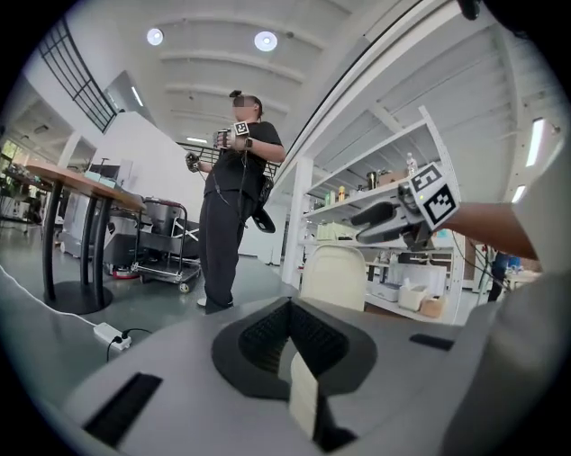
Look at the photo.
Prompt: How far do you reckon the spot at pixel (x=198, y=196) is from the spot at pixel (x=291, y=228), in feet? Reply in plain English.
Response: ~6.8 feet

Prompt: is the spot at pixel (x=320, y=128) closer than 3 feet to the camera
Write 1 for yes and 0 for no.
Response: 0

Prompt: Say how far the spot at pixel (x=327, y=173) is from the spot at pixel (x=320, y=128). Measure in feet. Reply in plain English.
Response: 4.4 feet

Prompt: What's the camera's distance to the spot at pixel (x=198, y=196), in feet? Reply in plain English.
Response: Roughly 8.5 feet from the viewpoint.

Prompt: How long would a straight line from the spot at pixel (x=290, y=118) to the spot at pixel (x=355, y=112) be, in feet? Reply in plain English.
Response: roughly 13.0 feet

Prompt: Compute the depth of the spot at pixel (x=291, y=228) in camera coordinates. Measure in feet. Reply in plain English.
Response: The camera is 7.5 feet from the spot at pixel (x=291, y=228).

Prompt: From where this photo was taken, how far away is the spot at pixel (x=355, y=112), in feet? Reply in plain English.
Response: That's 4.3 feet.

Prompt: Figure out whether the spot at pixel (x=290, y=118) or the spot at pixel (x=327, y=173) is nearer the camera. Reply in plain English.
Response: It looks like the spot at pixel (x=327, y=173) is nearer.

